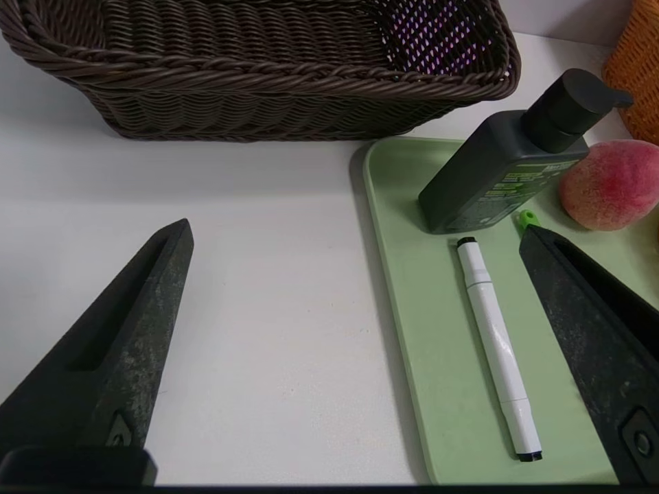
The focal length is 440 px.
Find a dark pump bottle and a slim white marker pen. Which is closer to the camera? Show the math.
Dark pump bottle: pixel (524, 146), depth ~ 25.2 cm
Slim white marker pen: pixel (478, 282), depth ~ 31.4 cm
Compare the depths: 25.2 < 31.4
Answer: dark pump bottle
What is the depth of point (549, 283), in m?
0.11
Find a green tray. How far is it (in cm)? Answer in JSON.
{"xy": [463, 429], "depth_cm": 27.9}
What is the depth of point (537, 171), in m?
0.27
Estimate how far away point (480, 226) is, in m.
0.34
